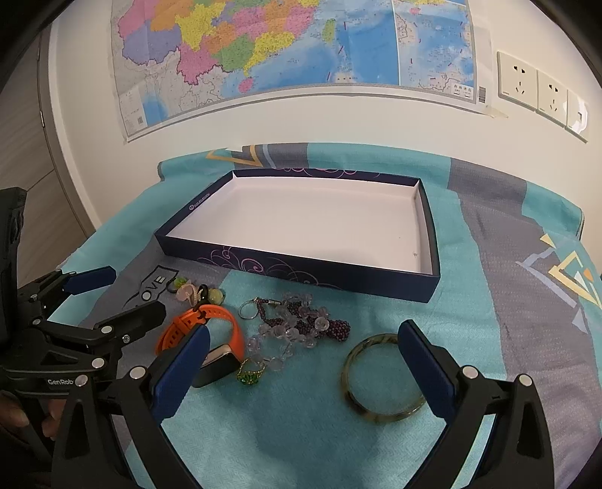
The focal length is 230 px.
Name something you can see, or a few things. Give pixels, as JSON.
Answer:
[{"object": "mottled green stone bangle", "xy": [380, 376]}, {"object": "small green beaded ring", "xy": [250, 374]}, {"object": "key ring", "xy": [301, 324]}]

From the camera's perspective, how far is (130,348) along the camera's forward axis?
0.157 meters

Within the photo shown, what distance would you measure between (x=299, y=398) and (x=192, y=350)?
0.078 meters

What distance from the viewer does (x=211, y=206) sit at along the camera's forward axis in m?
0.320

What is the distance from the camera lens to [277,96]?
1.127 ft

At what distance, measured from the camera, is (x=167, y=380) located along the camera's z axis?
0.063 m

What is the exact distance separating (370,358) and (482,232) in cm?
21.8

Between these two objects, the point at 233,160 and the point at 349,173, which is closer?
the point at 349,173

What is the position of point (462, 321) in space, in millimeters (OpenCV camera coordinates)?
(128, 49, 148)

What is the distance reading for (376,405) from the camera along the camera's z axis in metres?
0.117

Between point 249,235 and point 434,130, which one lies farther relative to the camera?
point 434,130

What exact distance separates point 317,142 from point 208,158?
25.2 centimetres

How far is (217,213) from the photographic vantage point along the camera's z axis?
31.0cm

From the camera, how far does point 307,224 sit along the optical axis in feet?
0.861

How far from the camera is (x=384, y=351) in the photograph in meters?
0.145

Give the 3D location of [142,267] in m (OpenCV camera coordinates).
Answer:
(-0.203, 0.009, 0.242)

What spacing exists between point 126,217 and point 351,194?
434mm

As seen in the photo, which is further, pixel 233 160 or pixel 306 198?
pixel 233 160
